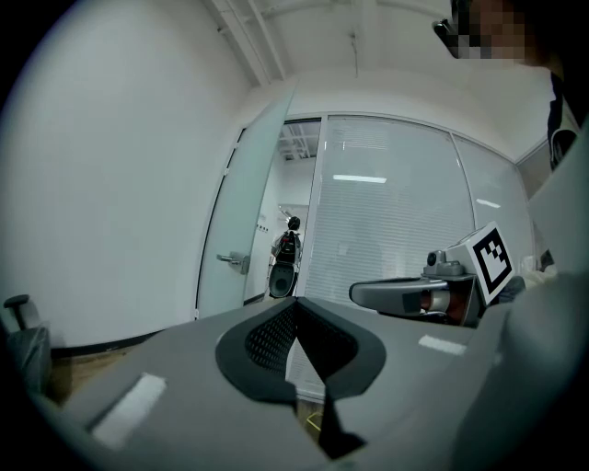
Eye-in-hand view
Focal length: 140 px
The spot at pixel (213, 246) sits 103 centimeters from the camera.
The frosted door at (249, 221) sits 55 centimeters from the camera.
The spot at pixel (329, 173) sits 89 centimeters from the camera.
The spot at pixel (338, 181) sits 86 centimeters from the camera.
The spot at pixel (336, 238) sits 81 centimeters from the camera.
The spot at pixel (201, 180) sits 106 centimeters from the camera.
